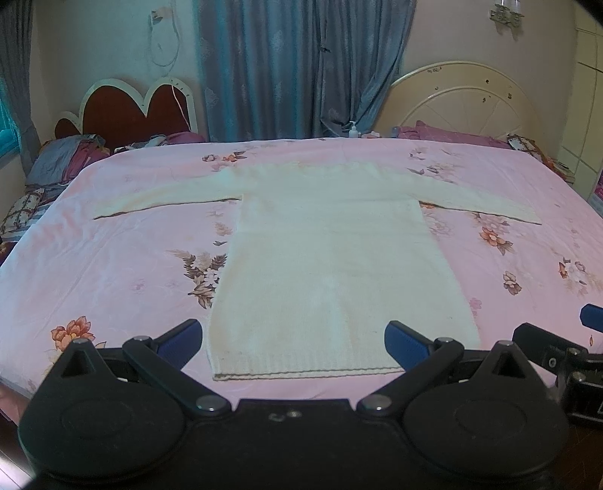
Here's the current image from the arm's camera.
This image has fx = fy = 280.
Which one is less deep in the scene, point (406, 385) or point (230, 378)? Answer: Point (406, 385).
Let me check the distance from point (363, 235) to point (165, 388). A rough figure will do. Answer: Approximately 448 mm.
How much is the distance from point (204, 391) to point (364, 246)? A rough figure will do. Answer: Approximately 419 mm.
